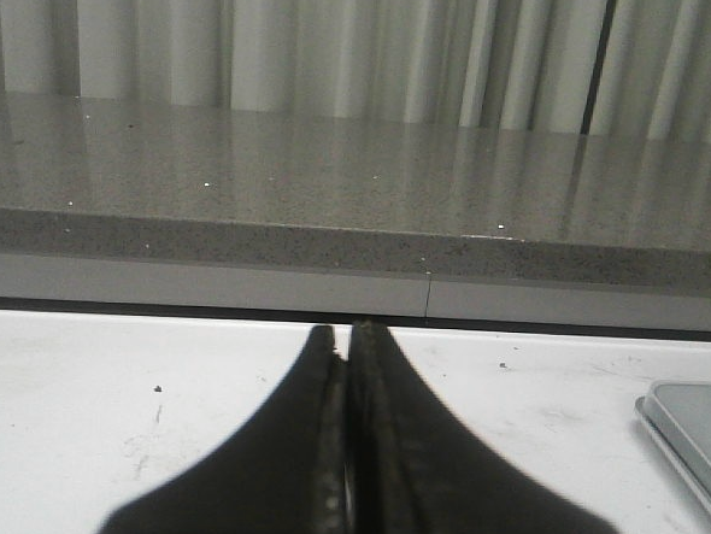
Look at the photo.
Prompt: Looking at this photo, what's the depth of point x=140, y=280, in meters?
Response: 0.541m.

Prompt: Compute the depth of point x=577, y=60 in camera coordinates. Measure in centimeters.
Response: 109.9cm.

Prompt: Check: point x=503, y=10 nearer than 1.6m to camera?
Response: Yes.

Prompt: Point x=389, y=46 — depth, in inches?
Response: 43.3in.

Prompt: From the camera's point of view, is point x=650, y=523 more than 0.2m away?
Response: Yes.

